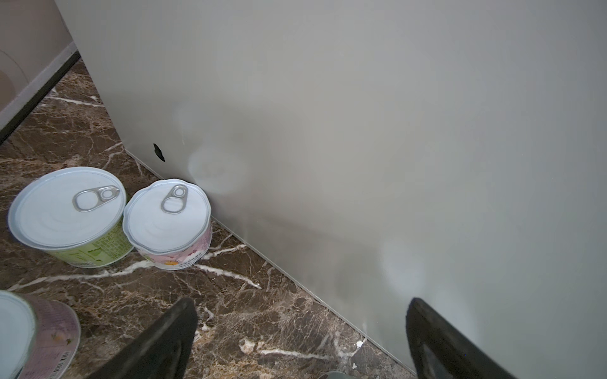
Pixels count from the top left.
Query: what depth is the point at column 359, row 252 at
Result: roughly 16.0 centimetres
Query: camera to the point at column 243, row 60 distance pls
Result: roughly 10.6 centimetres
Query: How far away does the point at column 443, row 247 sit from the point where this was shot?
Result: roughly 11.7 centimetres
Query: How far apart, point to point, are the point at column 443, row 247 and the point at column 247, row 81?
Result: roughly 13.5 centimetres
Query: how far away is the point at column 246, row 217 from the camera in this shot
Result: roughly 22.1 centimetres
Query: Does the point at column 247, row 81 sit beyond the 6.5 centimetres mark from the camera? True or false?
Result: true
